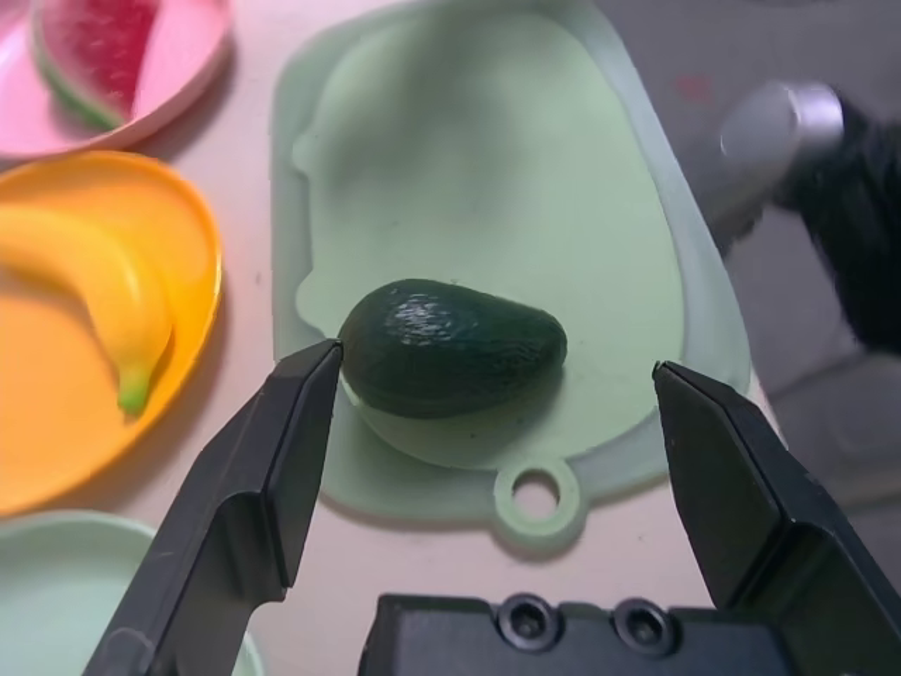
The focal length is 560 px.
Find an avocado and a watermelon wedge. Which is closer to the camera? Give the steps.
Avocado: pixel (432, 348), depth ≈ 19.7 cm
Watermelon wedge: pixel (89, 42), depth ≈ 34.8 cm
Depths: 19.7 < 34.8
Answer: avocado
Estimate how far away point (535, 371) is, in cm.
21.6
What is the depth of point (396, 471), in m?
0.24
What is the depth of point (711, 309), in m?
0.25
